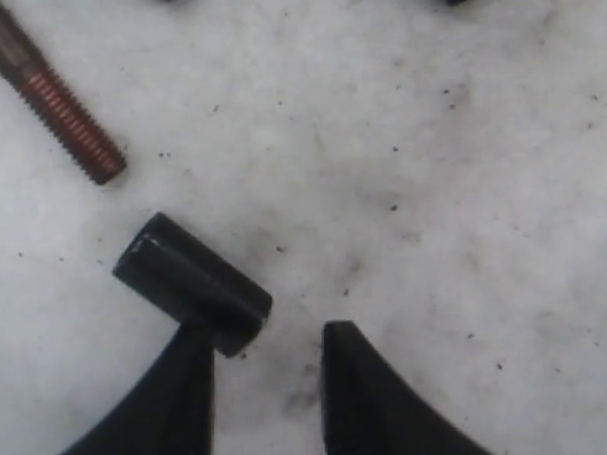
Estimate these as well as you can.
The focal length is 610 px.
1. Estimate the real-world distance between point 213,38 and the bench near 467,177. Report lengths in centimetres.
6.6
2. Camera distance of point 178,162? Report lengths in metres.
0.137
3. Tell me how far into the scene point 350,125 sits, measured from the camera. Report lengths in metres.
0.138
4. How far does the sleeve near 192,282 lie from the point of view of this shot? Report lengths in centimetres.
13.1
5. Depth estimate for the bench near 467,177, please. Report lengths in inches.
5.7
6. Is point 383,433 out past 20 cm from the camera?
no
